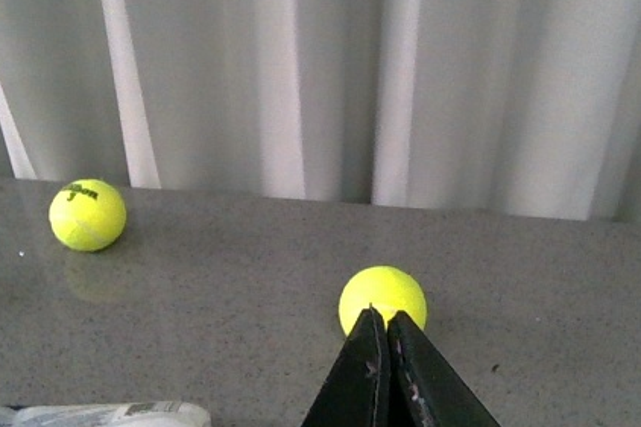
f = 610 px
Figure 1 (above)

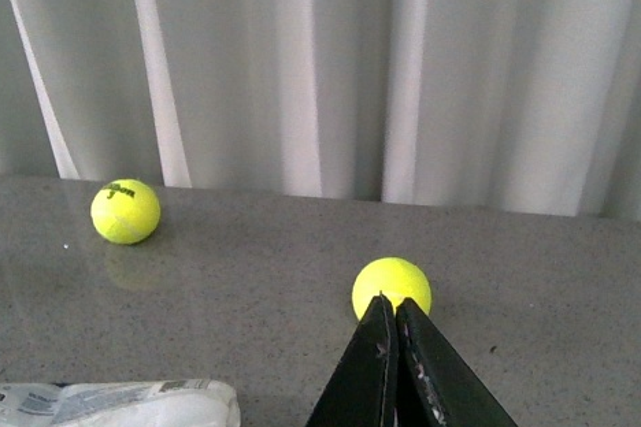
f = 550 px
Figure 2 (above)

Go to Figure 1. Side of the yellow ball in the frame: left.
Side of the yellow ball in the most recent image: left.
